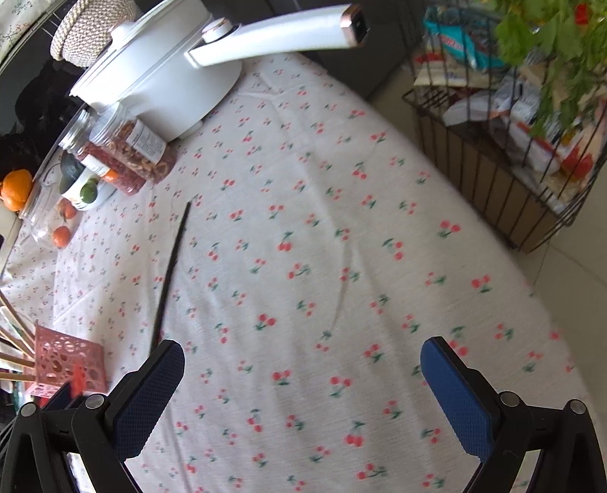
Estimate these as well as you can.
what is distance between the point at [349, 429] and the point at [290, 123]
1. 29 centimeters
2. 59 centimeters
1. 29 centimeters
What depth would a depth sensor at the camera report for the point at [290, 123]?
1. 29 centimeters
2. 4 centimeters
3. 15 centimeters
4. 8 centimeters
1. 29 centimeters
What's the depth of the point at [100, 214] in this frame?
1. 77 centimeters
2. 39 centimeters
2. 39 centimeters
